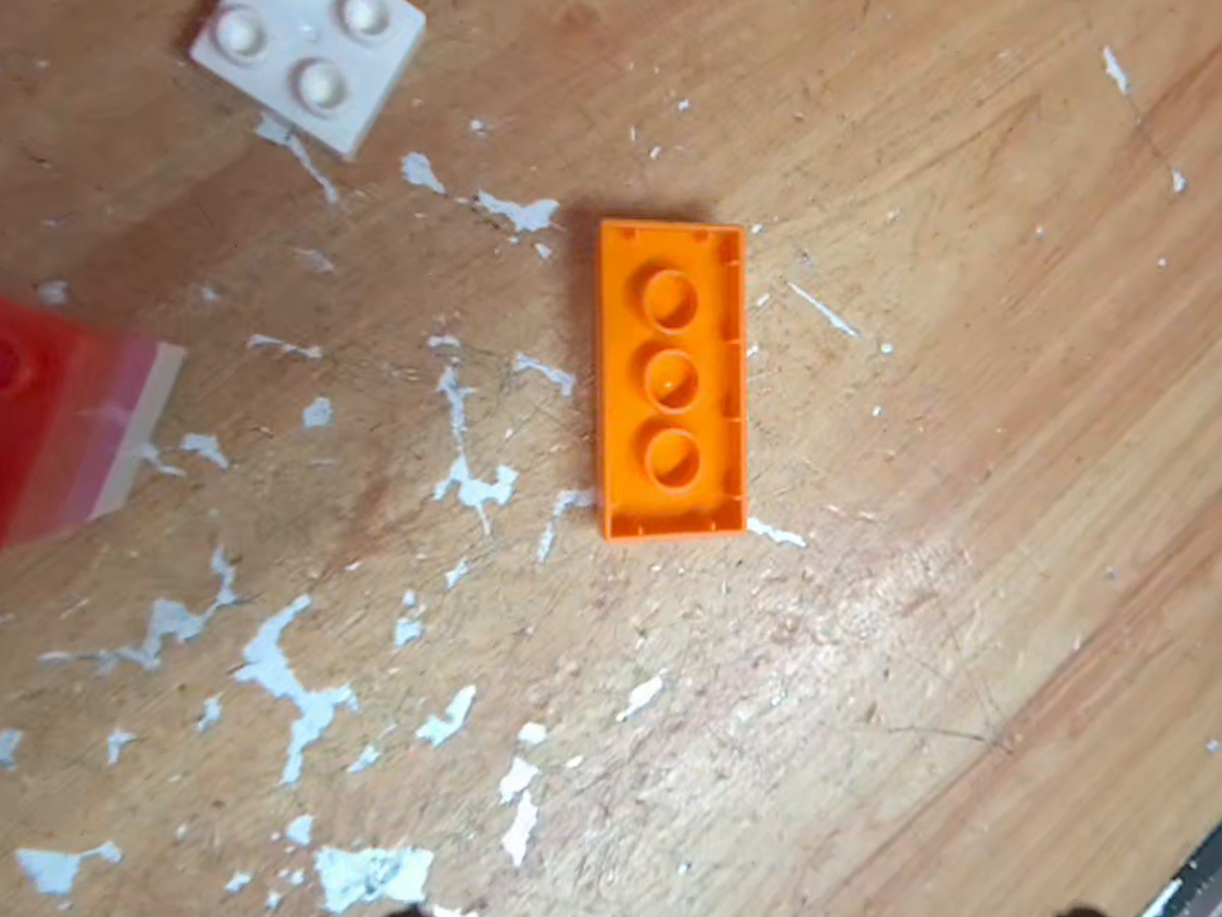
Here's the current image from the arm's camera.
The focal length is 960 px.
(1) Along the viewing direction, how far away is the orange lego brick near 669,269, in metres? A rough figure will do. Number only.
Solution: 0.20
(2) How broad is the orange lego brick near 669,269, in metres? A rough figure will do. Number only.
Solution: 0.03
